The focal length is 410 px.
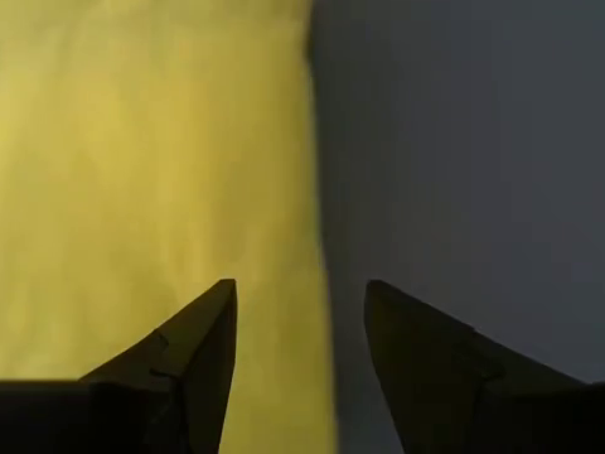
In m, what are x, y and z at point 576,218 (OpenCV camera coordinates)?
(0.098, -0.003, 0.153)

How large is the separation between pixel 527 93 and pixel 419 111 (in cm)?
4.3

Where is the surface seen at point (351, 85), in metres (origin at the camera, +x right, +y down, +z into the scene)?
(0.021, -0.062, 0.180)

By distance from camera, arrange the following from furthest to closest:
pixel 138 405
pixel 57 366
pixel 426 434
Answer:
pixel 57 366 → pixel 426 434 → pixel 138 405

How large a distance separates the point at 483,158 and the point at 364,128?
0.05 m

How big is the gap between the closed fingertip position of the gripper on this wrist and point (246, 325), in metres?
0.04

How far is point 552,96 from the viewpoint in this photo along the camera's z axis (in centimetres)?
16.9

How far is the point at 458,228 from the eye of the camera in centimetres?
15.6

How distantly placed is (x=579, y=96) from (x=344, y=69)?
9.3 centimetres

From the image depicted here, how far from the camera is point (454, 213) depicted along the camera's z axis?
0.16m

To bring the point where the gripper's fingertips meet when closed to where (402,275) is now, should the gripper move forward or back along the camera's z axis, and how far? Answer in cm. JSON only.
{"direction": "forward", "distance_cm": 4.2}

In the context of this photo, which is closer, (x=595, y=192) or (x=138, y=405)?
(x=138, y=405)

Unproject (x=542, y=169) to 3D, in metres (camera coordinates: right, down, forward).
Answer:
(0.090, -0.022, 0.160)

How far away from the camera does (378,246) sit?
15.6cm

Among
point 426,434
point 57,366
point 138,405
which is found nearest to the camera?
point 138,405

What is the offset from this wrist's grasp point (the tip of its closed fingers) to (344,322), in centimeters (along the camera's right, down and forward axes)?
(1.3, 1.4, 3.8)

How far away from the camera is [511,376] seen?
62 mm

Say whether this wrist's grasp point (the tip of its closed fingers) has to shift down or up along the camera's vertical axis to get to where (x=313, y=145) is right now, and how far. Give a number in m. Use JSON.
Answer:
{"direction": "up", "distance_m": 0.053}

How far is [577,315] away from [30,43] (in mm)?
233

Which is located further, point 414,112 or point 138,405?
point 414,112

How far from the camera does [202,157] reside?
15.0 cm

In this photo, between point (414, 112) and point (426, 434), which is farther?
point (414, 112)

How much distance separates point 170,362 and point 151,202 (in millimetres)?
97

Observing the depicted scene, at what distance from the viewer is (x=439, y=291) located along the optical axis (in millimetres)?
150

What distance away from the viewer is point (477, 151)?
0.540 ft

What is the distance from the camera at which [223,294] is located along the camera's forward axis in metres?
0.09

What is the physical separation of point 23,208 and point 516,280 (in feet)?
0.61
